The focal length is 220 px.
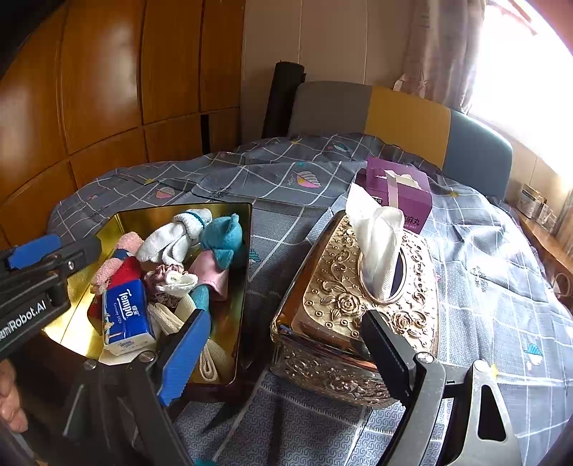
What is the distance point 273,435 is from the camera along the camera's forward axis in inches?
5.48

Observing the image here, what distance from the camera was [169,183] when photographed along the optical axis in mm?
519

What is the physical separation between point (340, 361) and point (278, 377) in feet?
0.32

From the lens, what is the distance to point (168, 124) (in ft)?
2.83

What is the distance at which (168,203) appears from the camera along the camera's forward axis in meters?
0.46

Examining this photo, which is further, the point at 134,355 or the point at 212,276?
the point at 212,276

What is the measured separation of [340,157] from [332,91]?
0.49 m

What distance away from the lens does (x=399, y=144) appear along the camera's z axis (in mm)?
779

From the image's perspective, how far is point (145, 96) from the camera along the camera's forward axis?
663 millimetres

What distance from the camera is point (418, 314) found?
5.00 inches

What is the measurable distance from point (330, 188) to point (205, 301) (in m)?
0.43

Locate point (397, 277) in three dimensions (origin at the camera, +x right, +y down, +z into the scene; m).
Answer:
(0.087, 0.021, 0.153)

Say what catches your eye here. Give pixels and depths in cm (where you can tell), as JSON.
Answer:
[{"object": "blue Tempo tissue pack", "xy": [125, 312], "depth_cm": 16.6}, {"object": "gold tin tray", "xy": [158, 212], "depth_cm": 34.0}, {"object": "purple carton", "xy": [401, 188], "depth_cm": 23.7}, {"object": "white tissue", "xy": [380, 243], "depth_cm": 14.0}, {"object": "shelf", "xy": [543, 233]}, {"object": "ornate gold tissue box", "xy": [362, 305], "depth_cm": 13.1}]

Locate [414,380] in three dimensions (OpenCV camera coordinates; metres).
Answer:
(0.047, 0.047, 0.059)

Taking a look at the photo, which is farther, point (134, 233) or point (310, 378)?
point (134, 233)

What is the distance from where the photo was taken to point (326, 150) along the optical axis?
69.3cm

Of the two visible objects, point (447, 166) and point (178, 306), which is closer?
point (178, 306)

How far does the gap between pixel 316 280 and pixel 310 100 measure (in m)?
1.06
